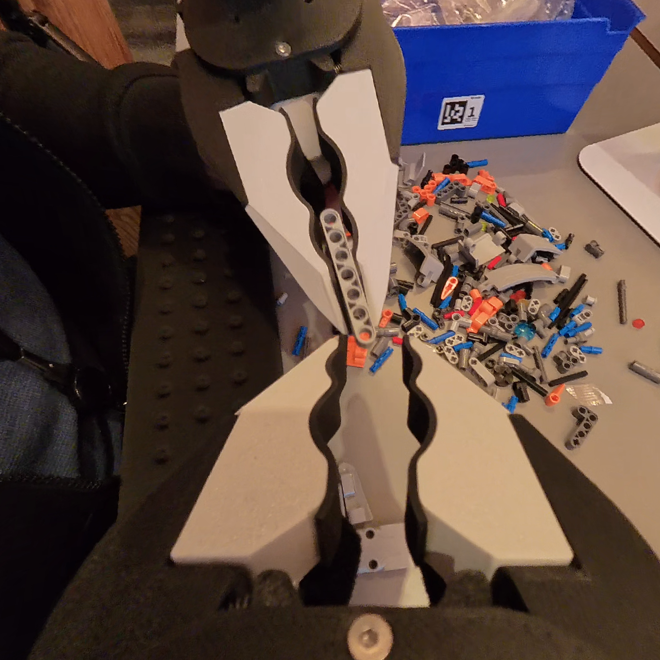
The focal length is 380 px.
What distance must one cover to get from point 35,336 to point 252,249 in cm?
14.9

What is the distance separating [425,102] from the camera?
1.215ft

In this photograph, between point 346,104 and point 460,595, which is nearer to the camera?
point 460,595

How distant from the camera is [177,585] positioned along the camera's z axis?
5.7 centimetres

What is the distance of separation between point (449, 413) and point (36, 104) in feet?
1.159

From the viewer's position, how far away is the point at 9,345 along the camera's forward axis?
23.3 centimetres

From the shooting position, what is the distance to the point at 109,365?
29.8 cm

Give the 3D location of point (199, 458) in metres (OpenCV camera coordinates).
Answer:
(-0.028, 0.028, 0.083)

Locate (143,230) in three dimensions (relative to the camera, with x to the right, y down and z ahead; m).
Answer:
(-0.143, -0.075, 0.333)

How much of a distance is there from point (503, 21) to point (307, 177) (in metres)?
0.293

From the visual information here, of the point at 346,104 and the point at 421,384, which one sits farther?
the point at 346,104

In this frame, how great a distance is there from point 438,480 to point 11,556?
0.221 meters

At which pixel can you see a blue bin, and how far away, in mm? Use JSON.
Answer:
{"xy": [501, 69], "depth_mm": 349}

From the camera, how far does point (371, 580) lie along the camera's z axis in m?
0.204

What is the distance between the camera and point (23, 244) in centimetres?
28.5

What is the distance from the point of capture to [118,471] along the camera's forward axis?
11.11 inches

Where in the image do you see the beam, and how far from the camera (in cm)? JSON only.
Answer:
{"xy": [346, 275], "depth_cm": 15.3}

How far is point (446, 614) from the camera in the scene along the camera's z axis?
0.151ft

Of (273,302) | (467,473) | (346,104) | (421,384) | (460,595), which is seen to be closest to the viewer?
(460,595)
